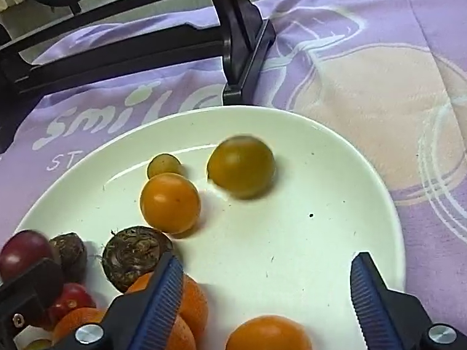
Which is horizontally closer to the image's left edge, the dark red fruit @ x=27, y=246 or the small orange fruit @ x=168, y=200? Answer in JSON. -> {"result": "the dark red fruit"}
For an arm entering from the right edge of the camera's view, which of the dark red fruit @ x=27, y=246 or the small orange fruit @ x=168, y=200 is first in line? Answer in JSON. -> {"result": "the small orange fruit"}
